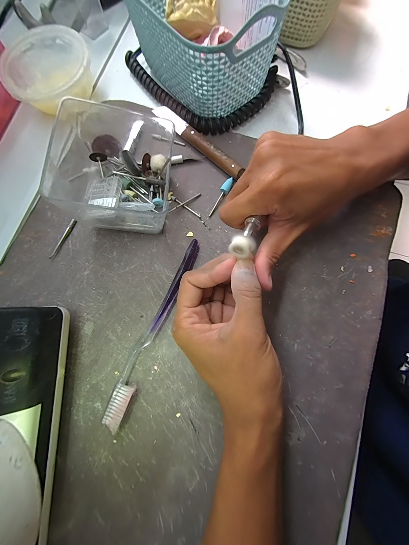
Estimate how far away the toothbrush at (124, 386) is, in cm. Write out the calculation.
Edges: (195, 239), (107, 428)
True size across the view ≈ 20.4 cm
Size in pixels = √((195 - 107)² + (428 - 239)²) = 208 px
Focal length ≈ 200 px
Distance from the camera = focal length · true size / size in pixels = 200 · 20.4 / 208 = 19.6 cm
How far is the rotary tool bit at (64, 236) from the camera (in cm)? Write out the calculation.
Edges: (75, 219), (51, 259)
True size across the view ≈ 5.1 cm
Size in pixels = √((75 - 51)² + (259 - 219)²) = 47 px
Distance from the camera = focal length · true size / size in pixels = 200 · 5.1 / 47 = 21.7 cm
